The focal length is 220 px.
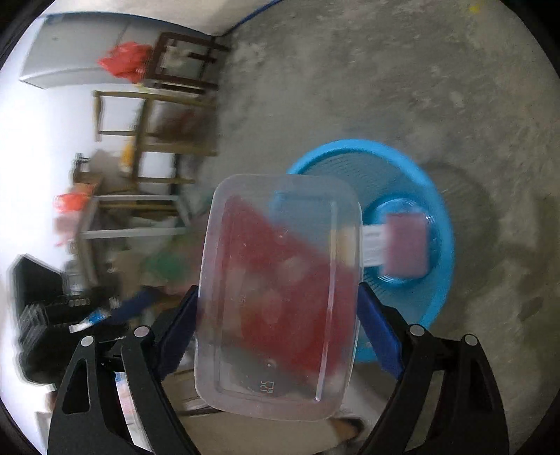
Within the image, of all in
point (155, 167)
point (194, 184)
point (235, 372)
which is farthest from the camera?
point (155, 167)

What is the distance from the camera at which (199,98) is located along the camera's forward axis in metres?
1.115

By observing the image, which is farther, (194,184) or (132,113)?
(132,113)

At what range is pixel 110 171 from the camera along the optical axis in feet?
5.482

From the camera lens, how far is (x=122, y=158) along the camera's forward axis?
164.9cm

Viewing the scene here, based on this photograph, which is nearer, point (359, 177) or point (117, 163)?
point (359, 177)

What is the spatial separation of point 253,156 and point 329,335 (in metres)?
0.715

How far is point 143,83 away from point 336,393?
1.292 m

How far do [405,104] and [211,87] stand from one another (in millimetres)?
1069

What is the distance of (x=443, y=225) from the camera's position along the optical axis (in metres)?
0.127

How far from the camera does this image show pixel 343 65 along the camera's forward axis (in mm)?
410

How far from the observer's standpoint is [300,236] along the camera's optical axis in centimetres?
10.6

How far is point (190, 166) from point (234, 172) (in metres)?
0.666

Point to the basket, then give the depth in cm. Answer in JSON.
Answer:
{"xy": [438, 217], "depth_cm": 13.0}

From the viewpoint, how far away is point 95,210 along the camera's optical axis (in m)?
1.179

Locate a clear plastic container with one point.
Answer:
(280, 298)

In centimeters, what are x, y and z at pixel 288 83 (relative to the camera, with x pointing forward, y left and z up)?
(56.9, -3.8, 47.0)

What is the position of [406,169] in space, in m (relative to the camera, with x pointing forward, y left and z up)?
(0.148, -0.106, 0.051)

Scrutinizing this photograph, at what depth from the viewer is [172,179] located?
116.8cm
